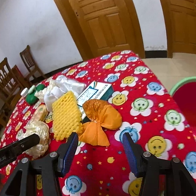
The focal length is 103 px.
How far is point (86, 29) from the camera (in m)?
1.278
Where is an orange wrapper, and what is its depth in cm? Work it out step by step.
Location: (101, 115)
Edges: (96, 145), (105, 100)
Apparent size = √((105 - 96)² + (145 - 100)²) = 46 px
Actual size ≈ 6.3 cm
Distance = focal length · actual size / apparent size = 103 · 6.3 / 46 = 14.1 cm
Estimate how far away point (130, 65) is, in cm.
24.7
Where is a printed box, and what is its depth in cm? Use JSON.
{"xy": [95, 94], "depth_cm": 18.5}
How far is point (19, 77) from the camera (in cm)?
115.4
